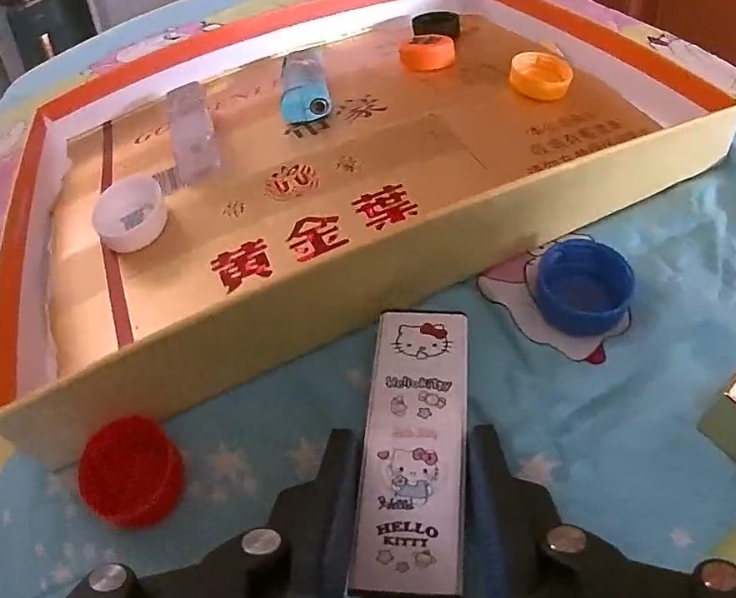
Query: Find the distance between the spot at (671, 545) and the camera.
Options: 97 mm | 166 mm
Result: 97 mm
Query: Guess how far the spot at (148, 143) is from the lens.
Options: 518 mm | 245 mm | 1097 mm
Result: 245 mm
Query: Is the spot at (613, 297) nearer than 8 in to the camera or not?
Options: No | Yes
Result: Yes
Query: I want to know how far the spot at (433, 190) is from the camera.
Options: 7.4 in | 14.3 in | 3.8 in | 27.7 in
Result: 7.4 in
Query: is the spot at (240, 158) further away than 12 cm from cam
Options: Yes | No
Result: Yes
